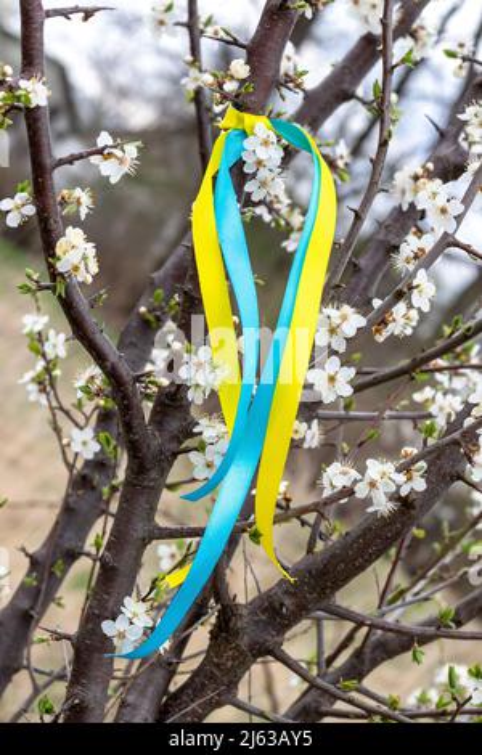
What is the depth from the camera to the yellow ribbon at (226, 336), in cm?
61.7
